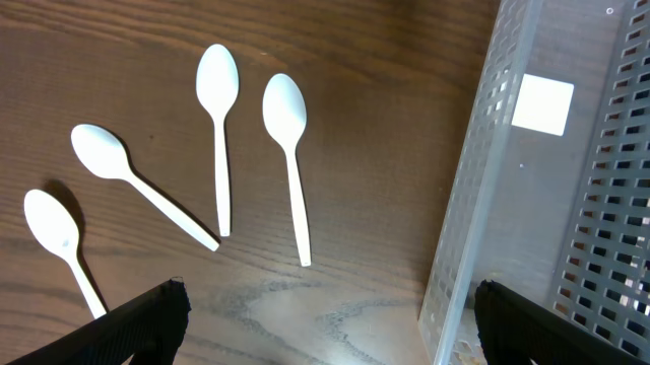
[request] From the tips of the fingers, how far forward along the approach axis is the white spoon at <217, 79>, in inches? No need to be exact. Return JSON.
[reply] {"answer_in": 9}
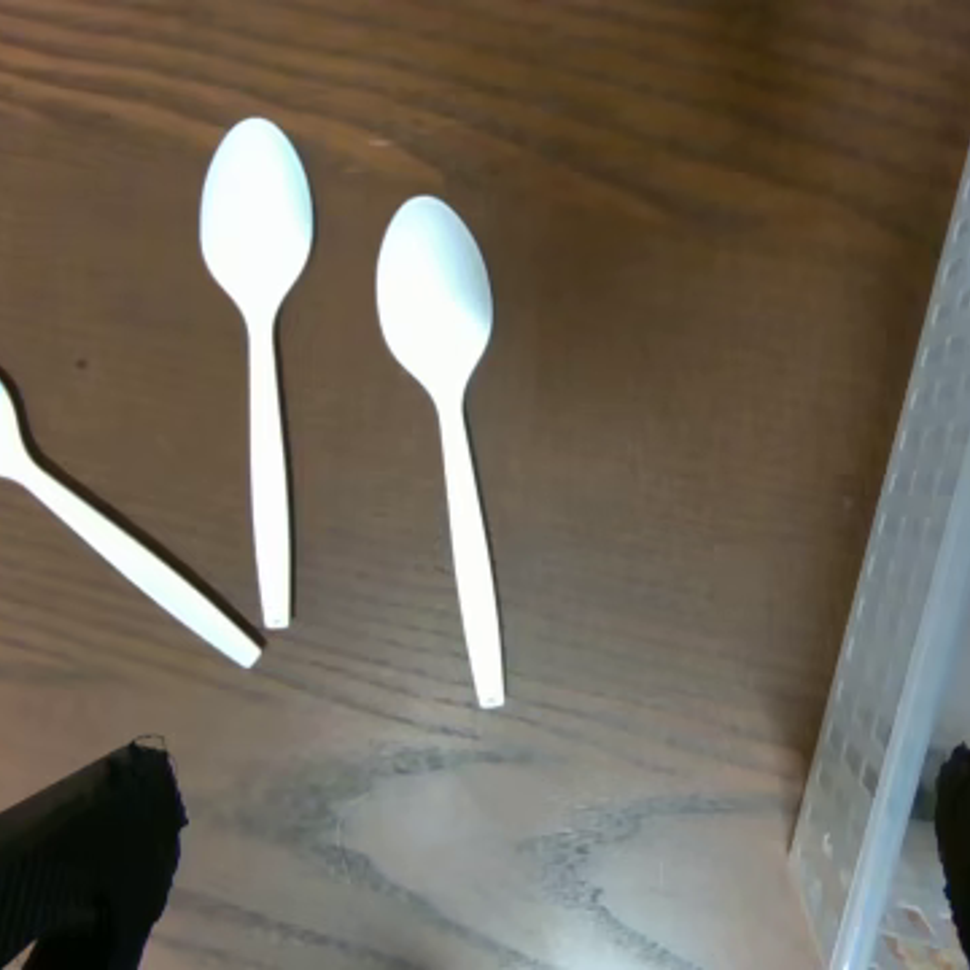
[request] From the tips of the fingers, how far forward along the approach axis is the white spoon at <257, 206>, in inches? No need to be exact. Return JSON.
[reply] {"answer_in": 9}
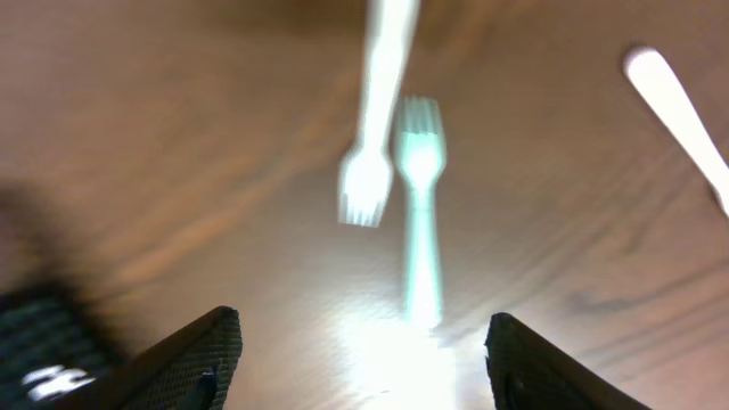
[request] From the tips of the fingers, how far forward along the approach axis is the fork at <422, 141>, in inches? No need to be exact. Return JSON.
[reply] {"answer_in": 7}
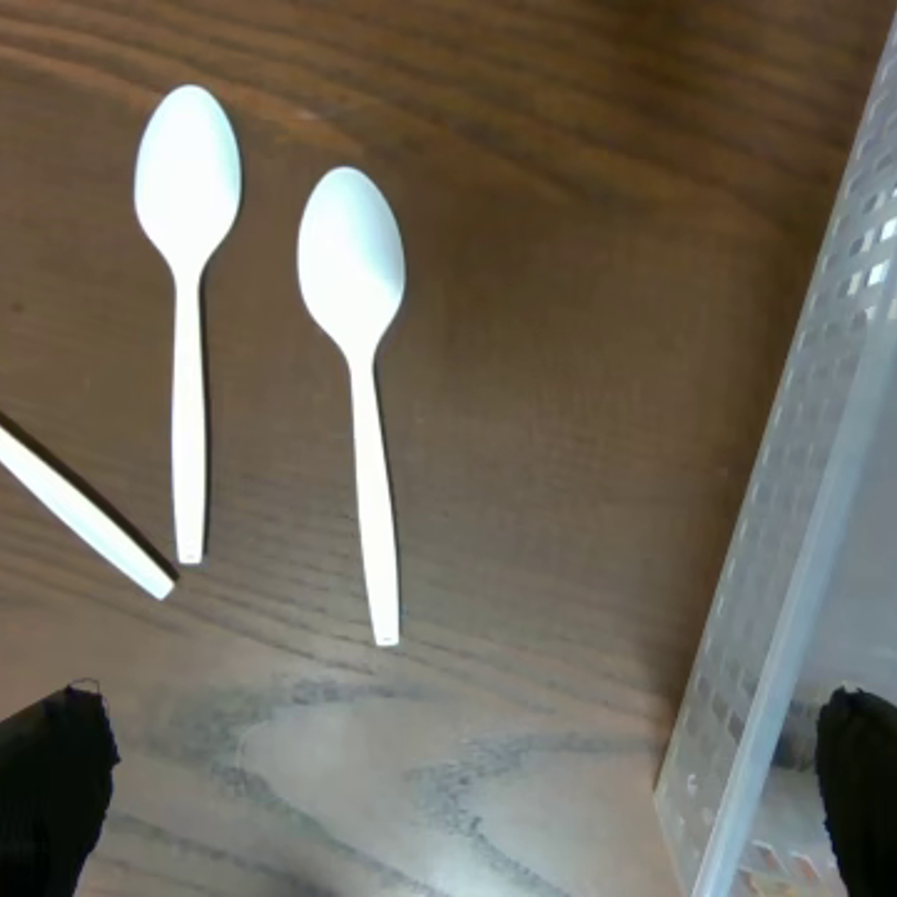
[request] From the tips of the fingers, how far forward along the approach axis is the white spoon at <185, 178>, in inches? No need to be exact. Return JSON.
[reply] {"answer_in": 9}
